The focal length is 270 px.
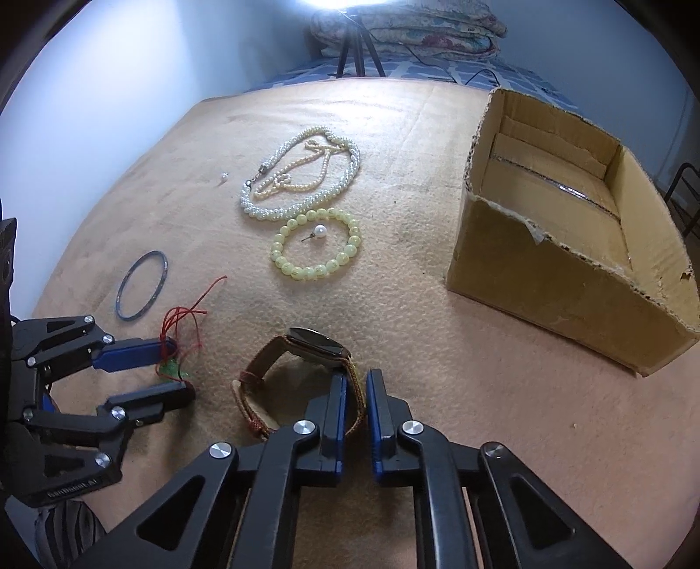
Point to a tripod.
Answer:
(359, 52)

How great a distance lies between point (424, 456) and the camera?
0.214 ft

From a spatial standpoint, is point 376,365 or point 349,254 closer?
point 376,365

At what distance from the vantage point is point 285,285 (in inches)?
6.31

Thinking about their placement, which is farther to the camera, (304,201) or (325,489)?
(304,201)

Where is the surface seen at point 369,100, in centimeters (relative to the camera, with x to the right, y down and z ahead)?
(2.7, -30.6, 31.8)

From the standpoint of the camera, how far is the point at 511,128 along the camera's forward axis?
22.2cm

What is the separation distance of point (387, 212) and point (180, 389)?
173 millimetres

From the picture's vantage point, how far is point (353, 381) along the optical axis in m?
0.117

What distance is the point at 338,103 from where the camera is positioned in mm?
323

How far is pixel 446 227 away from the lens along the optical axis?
168 mm

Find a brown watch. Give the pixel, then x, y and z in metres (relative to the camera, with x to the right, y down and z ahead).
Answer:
(302, 381), at (-0.025, 0.038, 0.130)

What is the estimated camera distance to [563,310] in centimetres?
10.1

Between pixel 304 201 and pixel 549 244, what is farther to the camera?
pixel 304 201

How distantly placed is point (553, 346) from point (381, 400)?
0.107 meters

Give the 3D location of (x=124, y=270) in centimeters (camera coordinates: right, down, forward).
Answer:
(-22.9, -3.5, 19.8)

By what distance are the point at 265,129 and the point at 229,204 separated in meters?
0.176

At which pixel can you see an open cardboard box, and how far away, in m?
(568, 280), 0.084 m

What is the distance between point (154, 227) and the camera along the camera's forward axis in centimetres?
22.2

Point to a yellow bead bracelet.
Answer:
(316, 244)

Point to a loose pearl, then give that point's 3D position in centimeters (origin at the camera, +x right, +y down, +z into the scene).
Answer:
[223,177], at (-13.9, -13.8, 24.3)

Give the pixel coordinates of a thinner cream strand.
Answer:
[297,174]

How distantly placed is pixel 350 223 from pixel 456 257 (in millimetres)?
78
